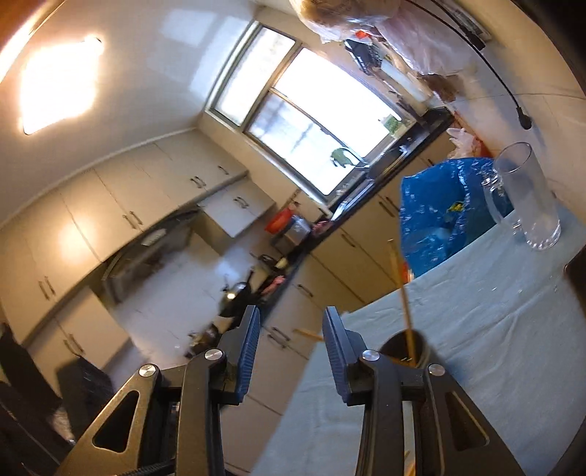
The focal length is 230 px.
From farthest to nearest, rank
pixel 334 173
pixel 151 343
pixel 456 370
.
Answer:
pixel 334 173 > pixel 151 343 > pixel 456 370

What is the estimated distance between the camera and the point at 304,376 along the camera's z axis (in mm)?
527

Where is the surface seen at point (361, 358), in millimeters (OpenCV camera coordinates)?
(27, 38, 73)

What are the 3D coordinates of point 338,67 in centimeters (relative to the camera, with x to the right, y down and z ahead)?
(40.8, -154.4, 135.4)

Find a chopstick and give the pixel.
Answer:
(403,293)

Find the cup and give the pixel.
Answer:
(403, 348)

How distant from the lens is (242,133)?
2.052 metres

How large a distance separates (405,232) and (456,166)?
0.274 meters

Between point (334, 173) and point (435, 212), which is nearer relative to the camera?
point (435, 212)

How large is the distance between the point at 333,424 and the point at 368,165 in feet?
5.444

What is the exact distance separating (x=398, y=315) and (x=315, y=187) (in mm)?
1881

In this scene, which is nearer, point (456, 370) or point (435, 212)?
point (456, 370)

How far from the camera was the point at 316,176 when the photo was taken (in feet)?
6.805

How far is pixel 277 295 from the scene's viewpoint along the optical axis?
1.389m

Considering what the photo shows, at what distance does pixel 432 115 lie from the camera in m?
1.084

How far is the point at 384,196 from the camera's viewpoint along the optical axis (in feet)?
4.145

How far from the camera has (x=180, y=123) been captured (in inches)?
72.73

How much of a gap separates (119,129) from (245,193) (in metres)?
1.350

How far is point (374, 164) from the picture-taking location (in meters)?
1.328
